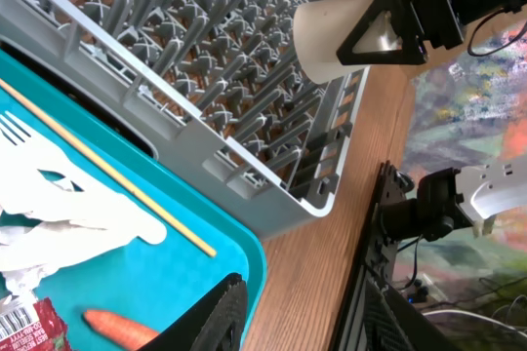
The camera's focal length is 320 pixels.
Q1. In this photo, which way must the wooden stick at (69, 137) travel vertically to reach the orange carrot at (126, 332): up or down? Format: JSON
A1. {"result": "down"}

Q2. if the gripper shifts left, is it moving toward the wooden stick at (69, 137)? Format: JSON
A2. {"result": true}

Q3. If the gripper moves 23 centimetres straight forward, do its fingertips undershoot the position level with the orange carrot at (126, 332)? Format: JSON
A3. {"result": false}

Q4. In this view, are the fingertips located to the left of the orange carrot at (126, 332)? Format: JSON
A4. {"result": false}

